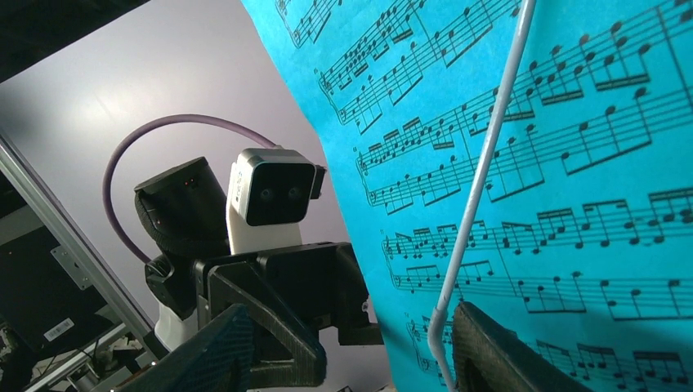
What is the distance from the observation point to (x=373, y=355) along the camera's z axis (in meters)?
0.85

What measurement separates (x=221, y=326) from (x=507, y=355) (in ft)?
0.19

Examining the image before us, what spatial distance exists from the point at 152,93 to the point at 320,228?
44.0cm

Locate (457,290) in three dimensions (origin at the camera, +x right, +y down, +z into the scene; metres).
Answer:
(0.041, 0.034, 0.131)

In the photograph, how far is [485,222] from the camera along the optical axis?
112mm

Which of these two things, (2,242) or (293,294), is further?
(2,242)

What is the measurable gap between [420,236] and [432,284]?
21mm

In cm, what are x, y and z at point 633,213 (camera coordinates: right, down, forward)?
(6.7, 0.3, 8.1)

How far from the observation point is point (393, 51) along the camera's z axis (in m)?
0.12

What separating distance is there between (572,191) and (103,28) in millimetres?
856

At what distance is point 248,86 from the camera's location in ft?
2.33

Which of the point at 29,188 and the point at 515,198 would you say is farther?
the point at 29,188

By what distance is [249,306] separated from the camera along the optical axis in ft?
0.54

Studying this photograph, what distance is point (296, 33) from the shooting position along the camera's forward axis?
14.5 cm

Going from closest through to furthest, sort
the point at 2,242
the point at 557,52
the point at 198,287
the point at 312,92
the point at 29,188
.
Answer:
the point at 557,52 → the point at 312,92 → the point at 198,287 → the point at 29,188 → the point at 2,242

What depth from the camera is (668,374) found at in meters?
0.09

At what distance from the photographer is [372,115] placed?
13.6cm
